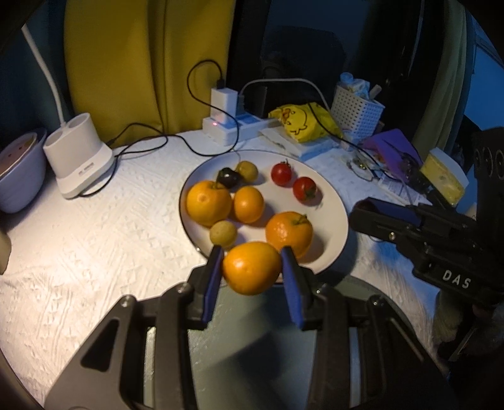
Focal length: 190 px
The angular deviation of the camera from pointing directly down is 43°.
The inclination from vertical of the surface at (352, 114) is 2°.
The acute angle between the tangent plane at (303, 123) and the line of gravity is 31°.
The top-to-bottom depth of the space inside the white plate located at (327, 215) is 2.4 centimetres.
